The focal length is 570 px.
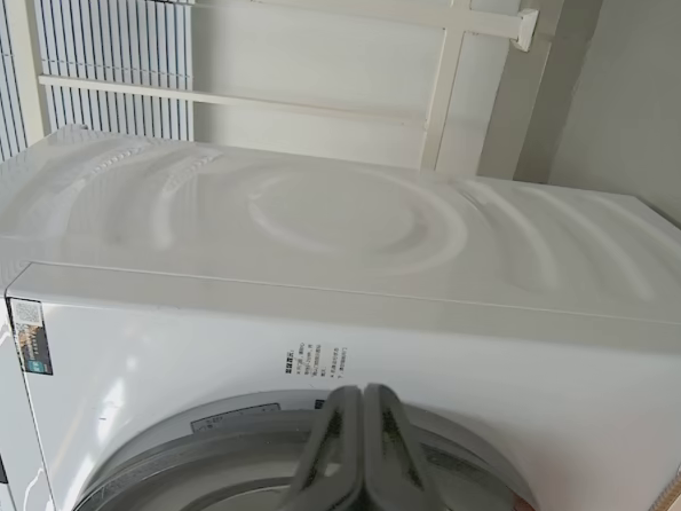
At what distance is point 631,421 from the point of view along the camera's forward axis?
1.523 ft

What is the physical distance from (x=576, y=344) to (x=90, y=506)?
16.45 inches

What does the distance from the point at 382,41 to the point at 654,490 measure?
109.3cm

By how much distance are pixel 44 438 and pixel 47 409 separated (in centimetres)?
3.3

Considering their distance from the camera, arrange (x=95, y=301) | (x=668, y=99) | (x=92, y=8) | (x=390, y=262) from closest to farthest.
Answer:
(x=95, y=301) < (x=390, y=262) < (x=668, y=99) < (x=92, y=8)

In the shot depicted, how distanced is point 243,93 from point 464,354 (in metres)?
1.079

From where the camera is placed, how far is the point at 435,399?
450 mm

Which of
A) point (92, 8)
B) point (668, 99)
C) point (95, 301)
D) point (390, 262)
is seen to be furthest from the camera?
point (92, 8)

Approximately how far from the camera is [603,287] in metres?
0.559

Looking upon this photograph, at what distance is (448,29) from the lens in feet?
4.141

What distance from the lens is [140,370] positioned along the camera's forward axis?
43.7 centimetres

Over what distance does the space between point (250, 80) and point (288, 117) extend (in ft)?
0.376

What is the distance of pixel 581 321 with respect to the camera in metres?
0.482

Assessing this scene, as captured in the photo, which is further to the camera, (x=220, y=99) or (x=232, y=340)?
(x=220, y=99)

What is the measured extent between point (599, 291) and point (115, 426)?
1.520ft

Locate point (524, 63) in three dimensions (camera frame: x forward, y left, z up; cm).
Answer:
(124.6, -38.0, 39.0)

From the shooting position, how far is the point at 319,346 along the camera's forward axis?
43.1 centimetres

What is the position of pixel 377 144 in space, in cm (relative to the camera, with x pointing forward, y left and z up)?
(140.0, -8.4, 25.4)

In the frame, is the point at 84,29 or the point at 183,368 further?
the point at 84,29

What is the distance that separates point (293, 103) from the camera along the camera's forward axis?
1349mm

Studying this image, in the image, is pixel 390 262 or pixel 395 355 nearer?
pixel 395 355

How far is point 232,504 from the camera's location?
48.0 cm

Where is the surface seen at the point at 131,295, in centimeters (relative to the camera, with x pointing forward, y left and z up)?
(43.8, 16.3, -3.1)
